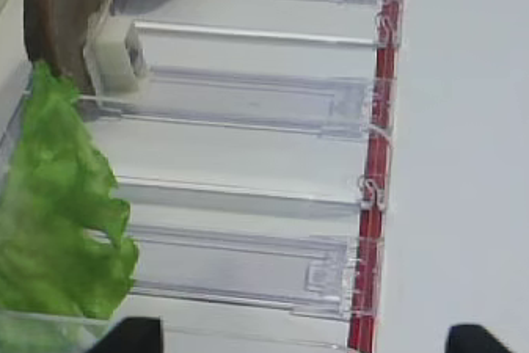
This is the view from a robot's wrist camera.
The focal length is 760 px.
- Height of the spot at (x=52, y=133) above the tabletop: 87 mm
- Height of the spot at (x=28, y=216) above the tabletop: 62 mm
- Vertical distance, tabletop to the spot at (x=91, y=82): 27 mm
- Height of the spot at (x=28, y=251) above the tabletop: 50 mm
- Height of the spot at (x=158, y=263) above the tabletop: 0 mm
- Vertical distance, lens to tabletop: 289 mm
